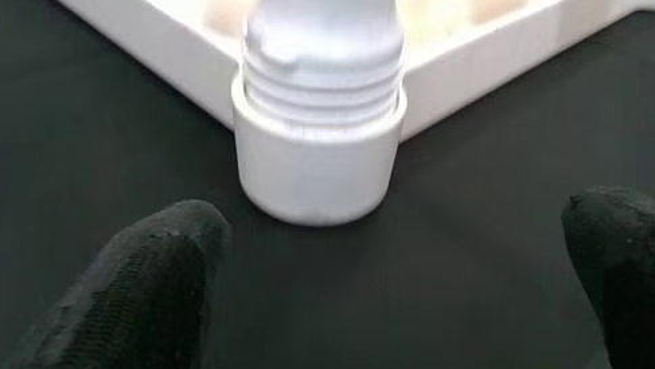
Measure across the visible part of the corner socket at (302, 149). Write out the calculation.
Real size ≈ 4.8 cm
Opposite edges: (237, 144), (394, 158)
Apparent size = √((394 − 237)² + (158 − 144)²) = 158 px
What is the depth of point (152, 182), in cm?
18.5
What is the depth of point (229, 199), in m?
0.18
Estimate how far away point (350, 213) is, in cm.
16.9
